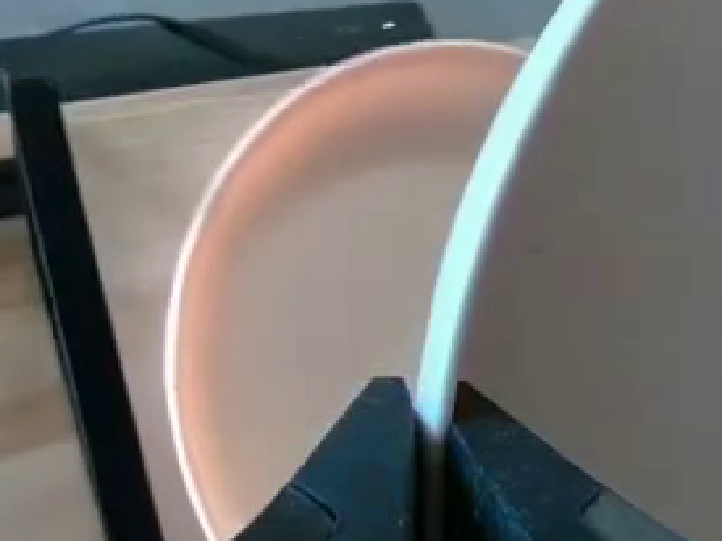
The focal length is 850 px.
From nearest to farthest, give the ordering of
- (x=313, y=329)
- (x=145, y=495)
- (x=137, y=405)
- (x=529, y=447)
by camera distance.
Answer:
(x=529, y=447)
(x=145, y=495)
(x=137, y=405)
(x=313, y=329)

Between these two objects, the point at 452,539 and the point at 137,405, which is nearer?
the point at 452,539

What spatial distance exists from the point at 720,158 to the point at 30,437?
0.957ft

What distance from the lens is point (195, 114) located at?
0.769 ft

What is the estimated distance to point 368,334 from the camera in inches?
9.48

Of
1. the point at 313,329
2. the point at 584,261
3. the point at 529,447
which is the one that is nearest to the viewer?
the point at 529,447

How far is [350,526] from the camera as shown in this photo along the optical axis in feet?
0.222

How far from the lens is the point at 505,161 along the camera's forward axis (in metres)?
0.097

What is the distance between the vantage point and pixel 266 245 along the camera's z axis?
235 mm

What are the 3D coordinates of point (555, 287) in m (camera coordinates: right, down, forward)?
(0.026, 0.002, 0.115)

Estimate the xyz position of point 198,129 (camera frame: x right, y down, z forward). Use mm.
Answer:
(-45, -39, 234)

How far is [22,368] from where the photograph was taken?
0.340 m

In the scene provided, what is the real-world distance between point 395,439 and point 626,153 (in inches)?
2.19

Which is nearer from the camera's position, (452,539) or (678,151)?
(452,539)

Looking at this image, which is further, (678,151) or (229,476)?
(229,476)

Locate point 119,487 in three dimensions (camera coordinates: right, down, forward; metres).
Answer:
(-0.050, 0.045, 0.175)

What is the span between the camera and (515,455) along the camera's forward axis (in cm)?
8.2

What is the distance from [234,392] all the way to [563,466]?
15.4 centimetres

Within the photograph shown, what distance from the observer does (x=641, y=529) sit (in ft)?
0.222

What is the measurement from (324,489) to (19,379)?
0.297 metres

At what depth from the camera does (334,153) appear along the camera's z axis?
0.243 meters

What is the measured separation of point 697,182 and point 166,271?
141mm

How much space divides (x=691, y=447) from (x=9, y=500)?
0.278 metres
